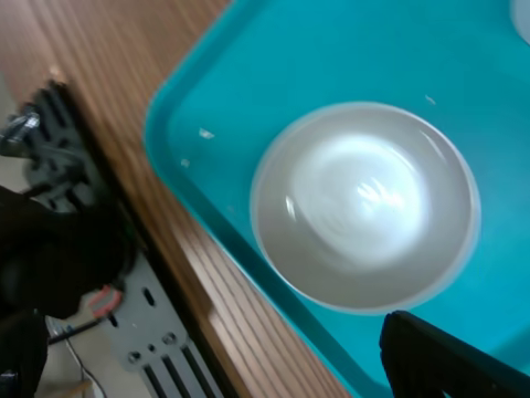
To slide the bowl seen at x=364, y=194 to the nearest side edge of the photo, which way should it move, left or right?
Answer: right
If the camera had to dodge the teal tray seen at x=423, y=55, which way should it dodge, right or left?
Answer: left
